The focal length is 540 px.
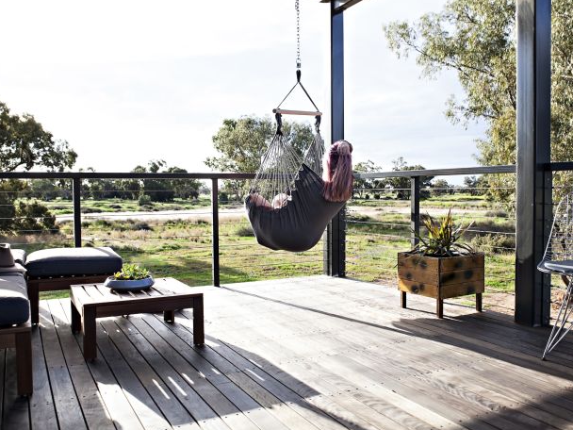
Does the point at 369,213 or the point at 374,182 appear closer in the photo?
the point at 374,182

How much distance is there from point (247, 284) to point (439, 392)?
2.55 m

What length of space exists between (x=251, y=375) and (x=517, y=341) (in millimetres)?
1406

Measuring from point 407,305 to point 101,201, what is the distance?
5.78 m

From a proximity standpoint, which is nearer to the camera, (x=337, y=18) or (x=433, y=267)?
(x=433, y=267)

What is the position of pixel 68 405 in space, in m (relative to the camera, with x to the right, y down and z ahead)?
(-0.80, 0.70, 1.97)

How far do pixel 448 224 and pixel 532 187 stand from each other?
60 cm

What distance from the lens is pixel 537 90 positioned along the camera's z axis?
2961 mm

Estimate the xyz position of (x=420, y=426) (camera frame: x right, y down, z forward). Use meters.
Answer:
(0.44, 0.69, 1.75)

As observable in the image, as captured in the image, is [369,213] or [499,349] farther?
[369,213]

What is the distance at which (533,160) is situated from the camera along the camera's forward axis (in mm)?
2977

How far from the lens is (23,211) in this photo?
8.75 metres

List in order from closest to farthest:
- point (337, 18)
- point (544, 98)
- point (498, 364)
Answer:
point (498, 364) < point (544, 98) < point (337, 18)

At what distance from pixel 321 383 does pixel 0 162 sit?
30.0ft

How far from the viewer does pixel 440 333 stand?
9.56 ft

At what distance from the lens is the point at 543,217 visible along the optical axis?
299cm

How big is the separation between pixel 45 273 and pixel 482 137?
9.29 meters

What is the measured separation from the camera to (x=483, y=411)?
186 centimetres

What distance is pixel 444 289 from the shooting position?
323 cm

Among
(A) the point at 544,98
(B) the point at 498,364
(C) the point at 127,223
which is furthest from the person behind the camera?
(C) the point at 127,223

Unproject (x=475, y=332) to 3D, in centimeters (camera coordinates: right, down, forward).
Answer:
(104, 64, 293)

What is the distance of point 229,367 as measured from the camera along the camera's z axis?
7.84 feet

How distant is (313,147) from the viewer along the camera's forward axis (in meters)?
3.51
